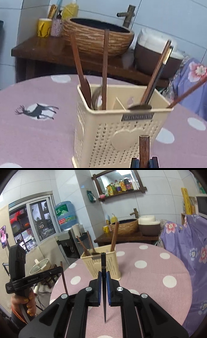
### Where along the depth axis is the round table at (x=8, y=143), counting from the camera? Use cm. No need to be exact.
It's 33 centimetres away.

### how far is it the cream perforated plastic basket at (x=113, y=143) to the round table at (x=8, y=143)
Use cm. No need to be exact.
Estimated: 23 centimetres.

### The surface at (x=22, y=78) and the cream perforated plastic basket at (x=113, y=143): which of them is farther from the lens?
the surface at (x=22, y=78)

